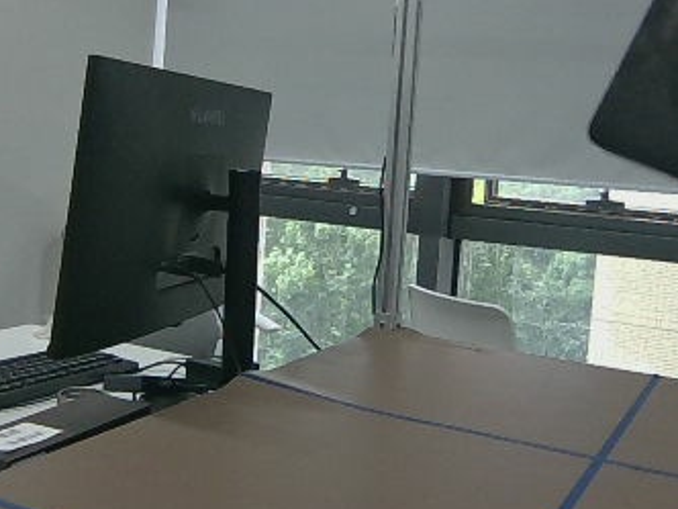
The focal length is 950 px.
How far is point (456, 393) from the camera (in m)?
1.075
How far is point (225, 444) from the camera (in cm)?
84.5
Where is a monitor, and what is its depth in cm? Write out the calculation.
Location: (162, 232)
Opposite edges: (153, 330), (188, 77)
Size in pixels = sqrt((188 - 153)^2 + (330 - 77)^2) = 255 px
True size ≈ 31.0 cm
Distance from the camera = focal length * true size / size in pixels = 950 * 31.0 / 255 = 115.5 cm
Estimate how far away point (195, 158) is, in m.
1.194
